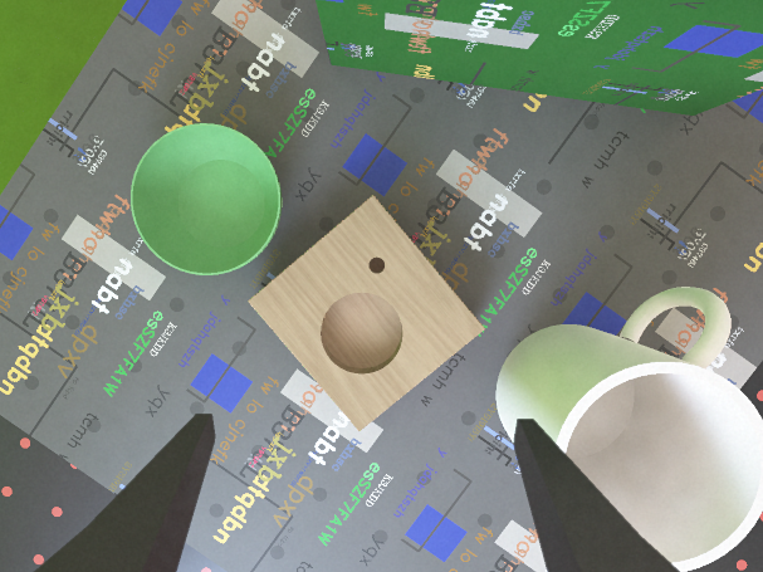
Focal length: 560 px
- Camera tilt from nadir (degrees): 5°
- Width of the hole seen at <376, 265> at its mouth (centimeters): 0.9 cm
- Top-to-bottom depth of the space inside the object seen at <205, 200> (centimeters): 3.4 cm
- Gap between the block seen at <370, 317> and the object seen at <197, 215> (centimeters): 1.6 cm
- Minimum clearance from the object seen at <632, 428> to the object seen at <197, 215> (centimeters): 15.8 cm
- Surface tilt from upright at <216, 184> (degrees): 90°
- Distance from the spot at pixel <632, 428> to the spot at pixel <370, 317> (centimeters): 17.4 cm
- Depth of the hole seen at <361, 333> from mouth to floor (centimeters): 1.4 cm
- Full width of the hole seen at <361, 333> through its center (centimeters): 4.7 cm
